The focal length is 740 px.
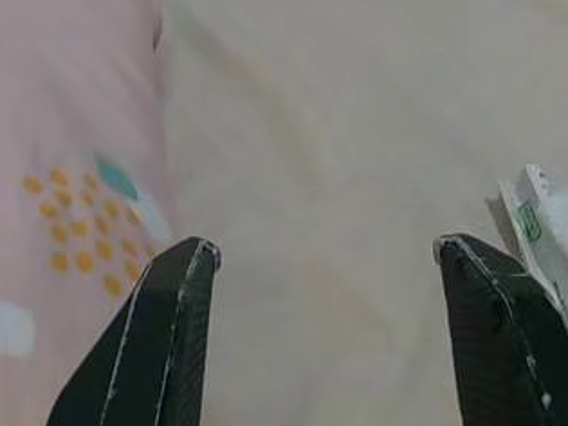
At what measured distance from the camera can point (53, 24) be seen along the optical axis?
38.0cm

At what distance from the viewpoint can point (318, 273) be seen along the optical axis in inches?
14.68

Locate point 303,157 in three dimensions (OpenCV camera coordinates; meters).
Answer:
(0.012, -0.034, 0.435)

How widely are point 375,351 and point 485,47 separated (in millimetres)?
256

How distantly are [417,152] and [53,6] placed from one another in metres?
0.226

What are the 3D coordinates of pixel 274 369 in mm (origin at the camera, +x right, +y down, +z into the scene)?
(-4, 69, 336)

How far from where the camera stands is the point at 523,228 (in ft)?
1.243

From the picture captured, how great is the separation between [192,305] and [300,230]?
30.5 centimetres

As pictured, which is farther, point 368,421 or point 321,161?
point 321,161

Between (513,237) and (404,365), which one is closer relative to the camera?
(404,365)

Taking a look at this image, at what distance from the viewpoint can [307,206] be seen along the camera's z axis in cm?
40.7

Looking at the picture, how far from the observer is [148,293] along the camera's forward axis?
9.0cm

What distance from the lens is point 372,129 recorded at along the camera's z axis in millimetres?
448

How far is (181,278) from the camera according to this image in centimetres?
9.3

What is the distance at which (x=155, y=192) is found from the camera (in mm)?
322

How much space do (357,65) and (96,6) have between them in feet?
0.592

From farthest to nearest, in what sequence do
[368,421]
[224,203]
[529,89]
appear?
1. [529,89]
2. [224,203]
3. [368,421]

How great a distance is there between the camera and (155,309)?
8.7 cm

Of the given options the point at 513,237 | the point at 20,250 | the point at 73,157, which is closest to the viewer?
the point at 20,250

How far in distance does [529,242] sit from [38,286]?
0.247 meters

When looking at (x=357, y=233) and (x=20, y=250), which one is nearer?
(x=20, y=250)

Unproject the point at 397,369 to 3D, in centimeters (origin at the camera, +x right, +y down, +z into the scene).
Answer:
(5.0, 6.8, 33.1)

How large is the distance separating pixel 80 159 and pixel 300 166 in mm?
168
